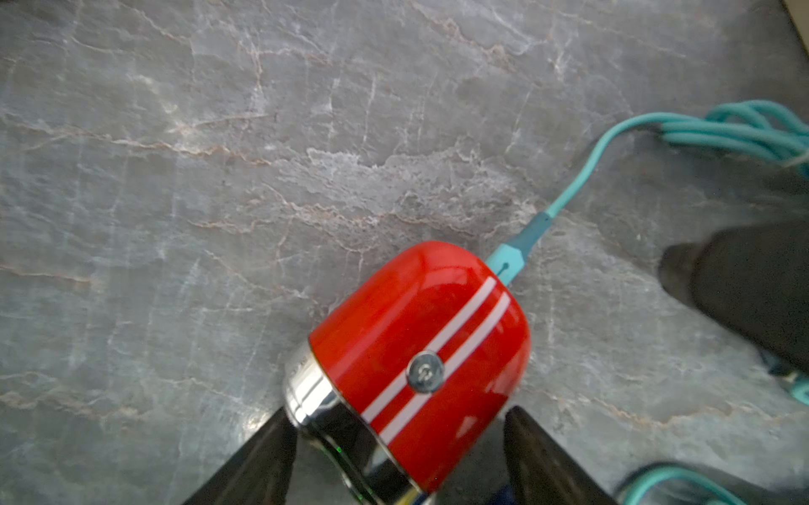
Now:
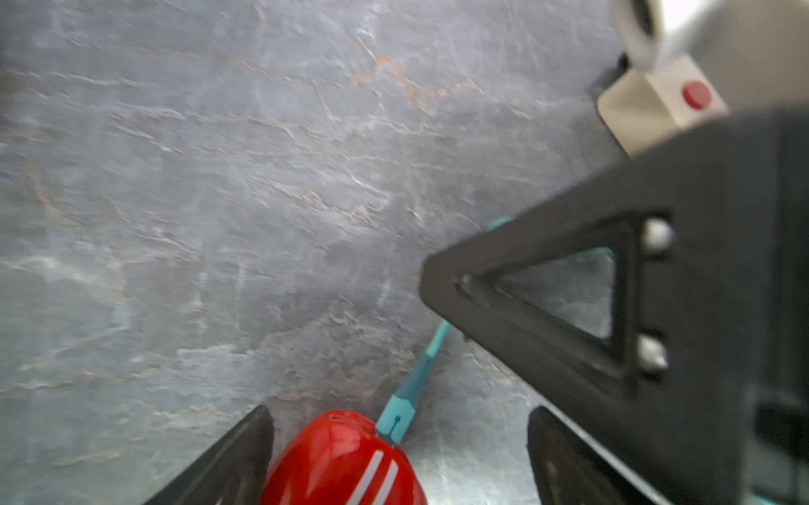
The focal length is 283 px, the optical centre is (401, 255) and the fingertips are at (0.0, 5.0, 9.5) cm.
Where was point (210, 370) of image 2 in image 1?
[337, 175]
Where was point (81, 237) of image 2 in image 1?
[226, 17]
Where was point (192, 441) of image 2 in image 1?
[315, 236]
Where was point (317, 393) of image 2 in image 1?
[435, 222]
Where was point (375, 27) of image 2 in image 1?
out of view
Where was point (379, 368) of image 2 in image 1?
[499, 215]
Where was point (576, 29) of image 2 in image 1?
out of view
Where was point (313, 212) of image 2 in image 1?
[450, 41]
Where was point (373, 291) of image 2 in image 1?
[502, 136]
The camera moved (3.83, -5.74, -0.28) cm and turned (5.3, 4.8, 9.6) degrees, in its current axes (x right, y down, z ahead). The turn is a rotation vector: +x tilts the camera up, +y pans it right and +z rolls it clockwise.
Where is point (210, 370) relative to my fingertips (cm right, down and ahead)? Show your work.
Same point in image 1: (337, 175)
Lens distortion: small
Corrected for the turn = (337, 175) rotated by (-5.3, -4.8, -9.6) degrees = (303, 215)
Disparity in y = 215 - 370 = -155 px
Pixels from centre = 215 - 255 = -40 px
Depth = (focal length * move down - pixels from centre * move ahead) / disparity = (283 * (-5.74) - (-40) * (-0.28)) / (-155) = (-1624.42 - 11.2) / (-155) = -1635.62 / (-155) = 10.6 cm
Right of the camera ~ -7.2 cm
Down from the camera ~ 4.0 cm
From the fingertips = (right, down, depth) - fingertips = (-7.2, 4.0, 10.6) - (0.0, 5.0, 9.5) = (-7.2, -1.0, 1.1) cm
Would the fingertips close on that exact spot? no
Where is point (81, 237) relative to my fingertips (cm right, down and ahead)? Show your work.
Same point in image 1: (226, 17)
Lens distortion: small
Corrected for the turn = (226, 17) rotated by (-5.3, -4.8, -9.6) degrees = (169, 79)
Disparity in y = 79 - 237 = -158 px
Pixels from centre = 79 - 255 = -176 px
Depth = (focal length * move down - pixels from centre * move ahead) / disparity = (283 * (-5.74) - (-176) * (-0.28)) / (-158) = (-1624.42 - 49.28) / (-158) = -1673.7 / (-158) = 10.6 cm
Right of the camera = (x - centre x) * depth / focal length = (81 - 401) * 10.6 / 283 = -12.0 cm
Down from the camera = (y - centre y) * depth / focal length = (237 - 255) * 10.6 / 283 = -0.7 cm
From the fingertips = (right, down, depth) - fingertips = (-12.0, -0.7, 10.6) - (0.0, 5.0, 9.5) = (-12.0, -5.7, 1.1) cm
Would the fingertips close on that exact spot? no
